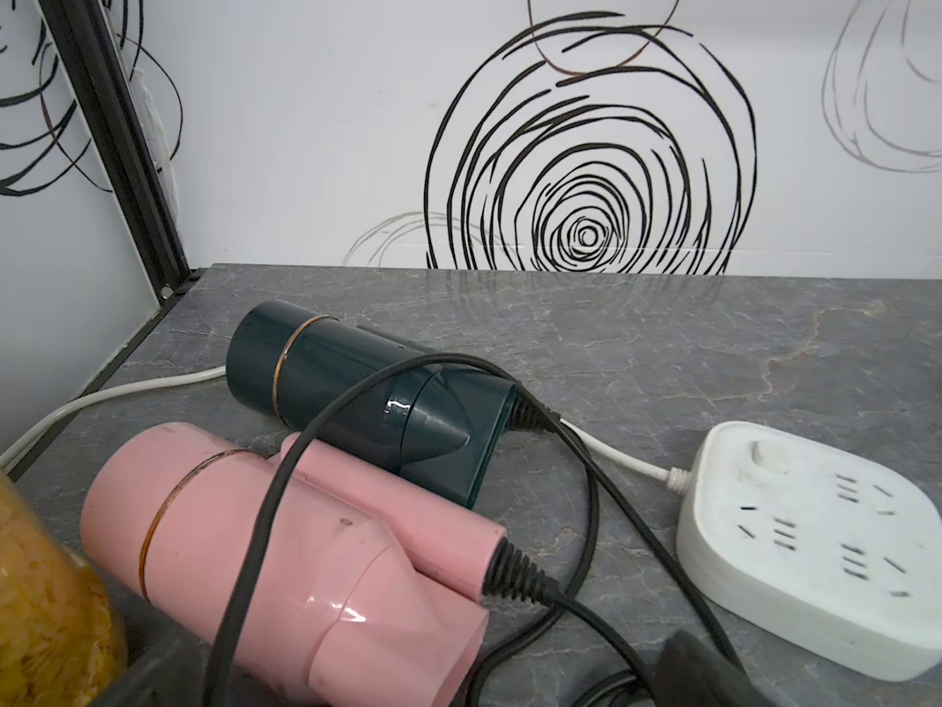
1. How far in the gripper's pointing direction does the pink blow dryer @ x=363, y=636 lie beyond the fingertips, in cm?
3.7 cm
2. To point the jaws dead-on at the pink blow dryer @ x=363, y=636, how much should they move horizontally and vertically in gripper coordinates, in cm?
2.1 cm left / 4.7 cm down
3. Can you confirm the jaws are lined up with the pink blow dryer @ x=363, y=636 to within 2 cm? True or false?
false
